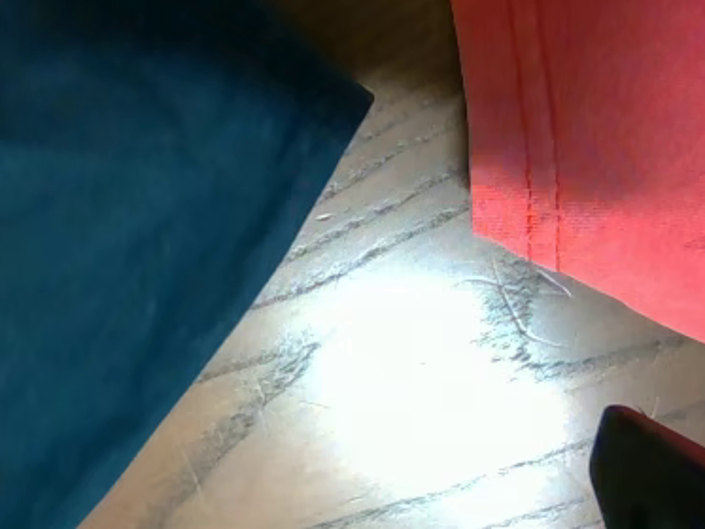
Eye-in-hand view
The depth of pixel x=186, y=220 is 16.4 cm.
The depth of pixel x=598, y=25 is 13.4 cm.
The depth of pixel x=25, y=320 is 17.7 cm.
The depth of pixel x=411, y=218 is 16.2 cm.
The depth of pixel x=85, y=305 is 17.4 cm.
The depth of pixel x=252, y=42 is 14.7 cm.
